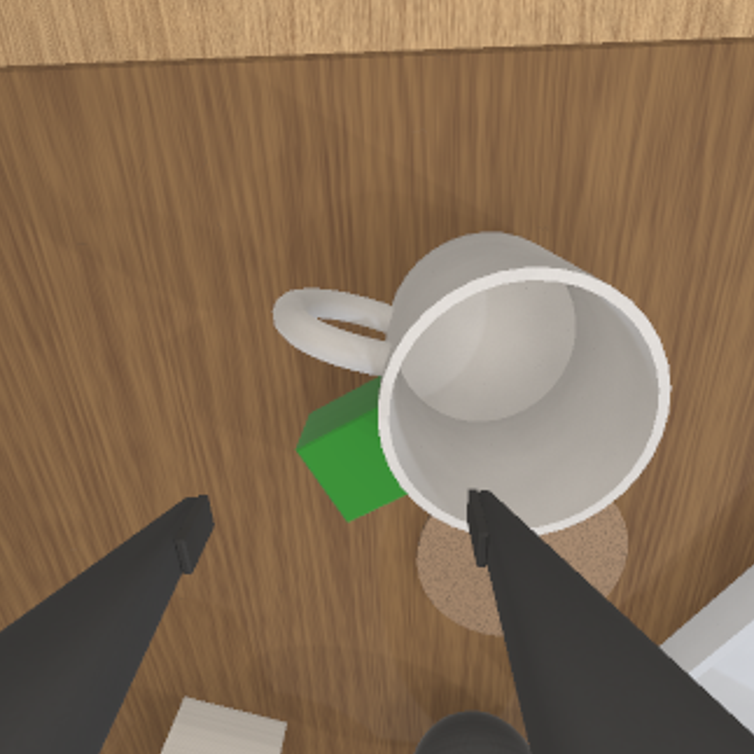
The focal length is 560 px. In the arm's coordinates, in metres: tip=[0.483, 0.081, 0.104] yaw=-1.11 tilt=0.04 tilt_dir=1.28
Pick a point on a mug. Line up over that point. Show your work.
Mug: at (500, 379)
Where the gripper would land: (372, 340)
Offset right in the image ~ 0.053 m
Offset up in the image ~ -0.015 m
Image right, in the arm's axes = (cos(yaw), sin(yaw)) = (cos(-1.11), sin(-1.11)) = (0.445, -0.896)
Image up, in the arm's axes = (-sin(yaw), cos(yaw)) = (0.896, 0.445)
Move = offset right * image right + offset up * image up = 0.053 * (0.445, -0.896) + (-0.015) * (0.896, 0.445) = (0.010, -0.054) m
New position = tip + move = (0.483, 0.081) + (0.010, -0.054) = (0.493, 0.027) m
Distance to move = sqrt(0.010**2 + (-0.054)**2) = 0.055 m
Lined up before moving (within 0.02 m)? 0.055 >= 0.02, so no
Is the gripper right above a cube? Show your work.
Cube: at (351, 454)
Where the gripper would land: (372, 340)
Offset right in the image ~ -0.008 m
Offset up in the image ~ -0.033 m
Image right, in the arm's axes = (cos(yaw), sin(yaw)) = (cos(-1.11), sin(-1.11)) = (0.445, -0.896)
Image up, in the arm's axes = (-sin(yaw), cos(yaw)) = (0.896, 0.445)
Move = offset right * image right + offset up * image up = -0.008 * (0.445, -0.896) + (-0.033) * (0.896, 0.445) = (-0.033, -0.008) m
New position = tip + move = (0.483, 0.081) + (-0.033, -0.008) = (0.450, 0.073) m
Distance to move = sqrt((-0.033)**2 + (-0.008)**2) = 0.034 m
Lined up (within 0.02 m)? 0.034 >= 0.02, so no
